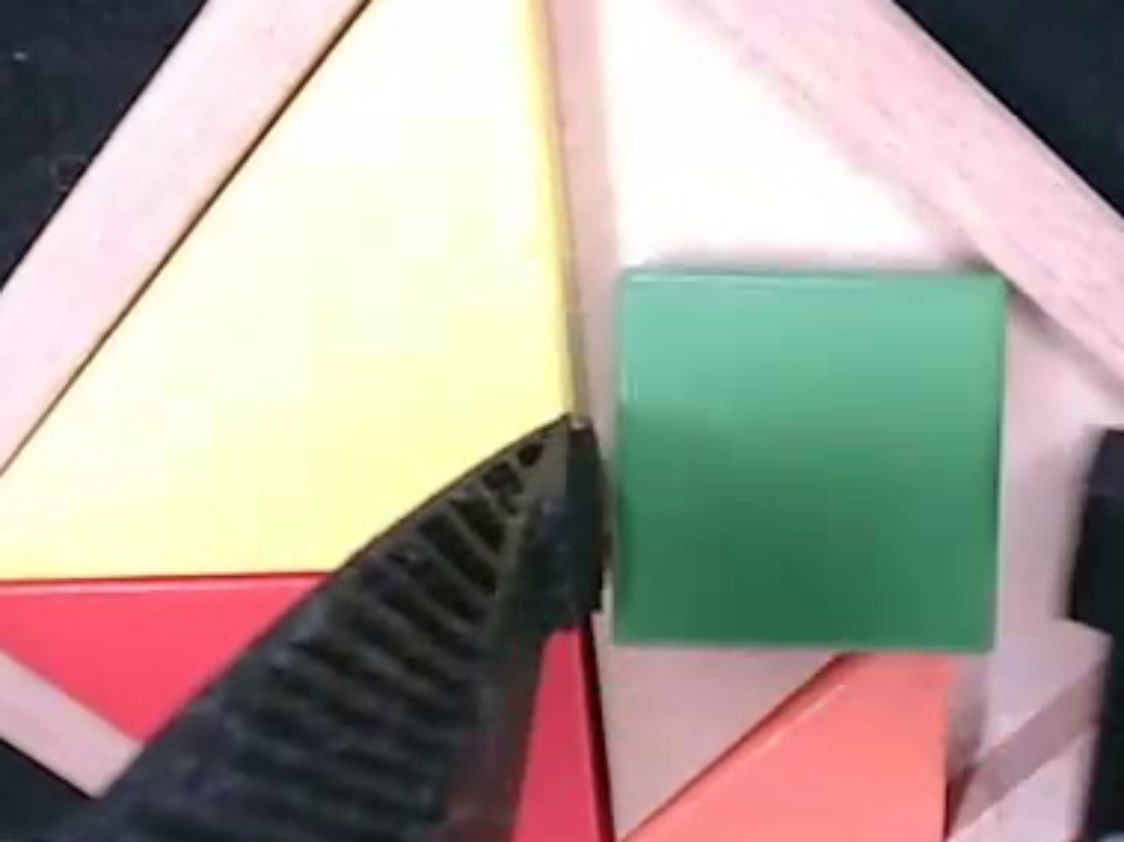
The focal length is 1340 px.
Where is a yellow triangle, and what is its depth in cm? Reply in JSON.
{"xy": [354, 327], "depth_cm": 13.1}
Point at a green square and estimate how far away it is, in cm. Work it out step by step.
Position in the image: (808, 461)
Endpoints: (618, 455), (998, 463)
Span in the image = √((998 - 618)² + (463 - 455)²) = 380 px
Real span ≈ 3.6 cm
Depth = focal length · real span / span in the image = 1340 · 3.6 / 380 = 12.7 cm
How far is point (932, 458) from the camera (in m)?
0.127
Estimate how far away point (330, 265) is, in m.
0.129
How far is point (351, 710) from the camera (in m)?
0.092
